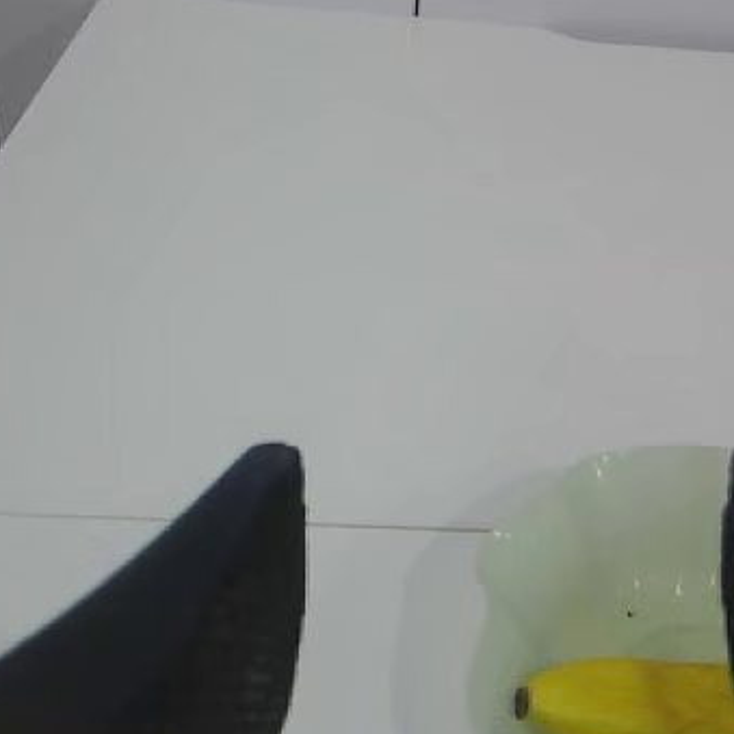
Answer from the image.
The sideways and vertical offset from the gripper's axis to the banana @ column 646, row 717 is 53 mm to the right and 242 mm down.
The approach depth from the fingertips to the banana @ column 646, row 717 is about 212 mm.
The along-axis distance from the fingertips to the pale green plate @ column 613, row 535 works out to 301 mm.
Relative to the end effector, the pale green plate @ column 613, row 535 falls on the right.
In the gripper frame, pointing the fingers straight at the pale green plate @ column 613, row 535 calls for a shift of 49 mm to the right and 227 mm down.
